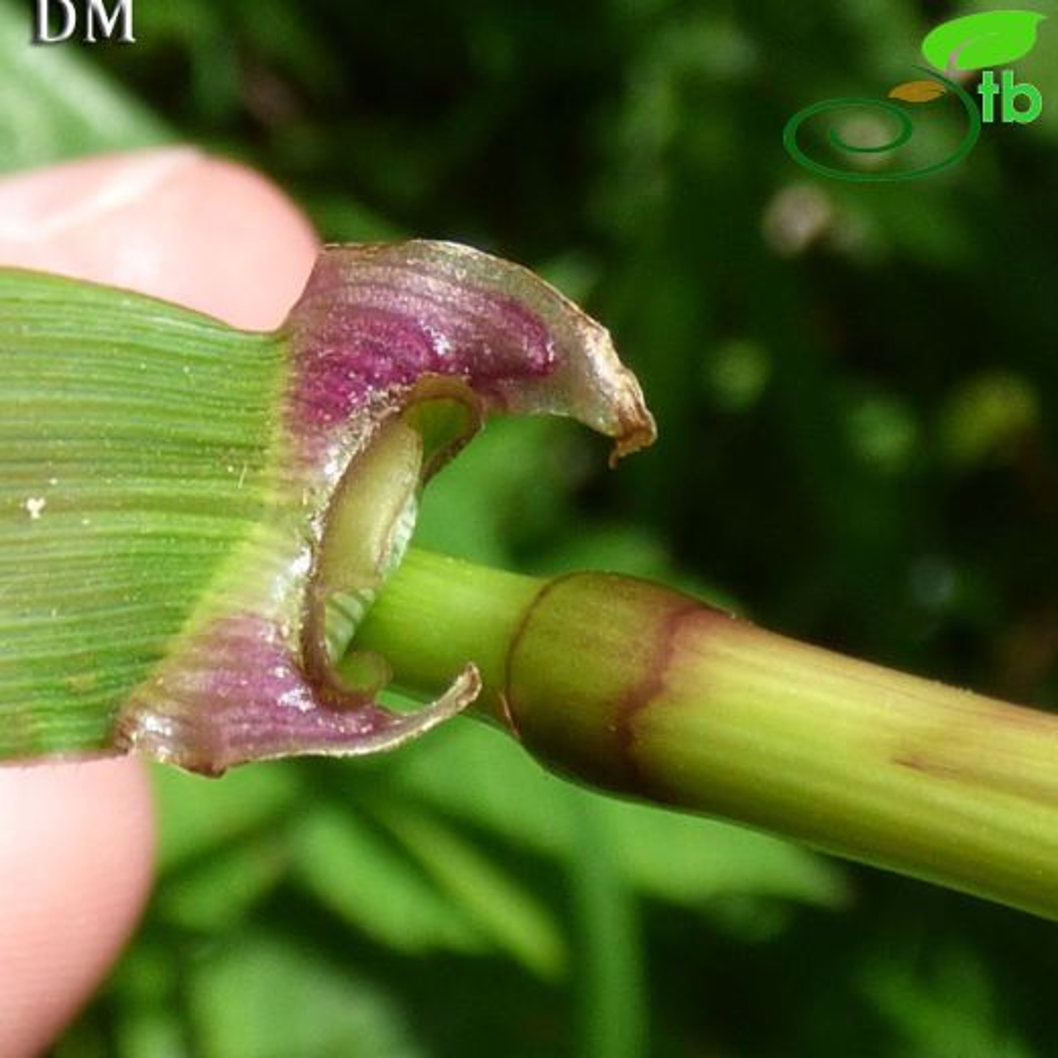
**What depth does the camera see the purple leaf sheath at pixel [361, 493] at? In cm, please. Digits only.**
7.0

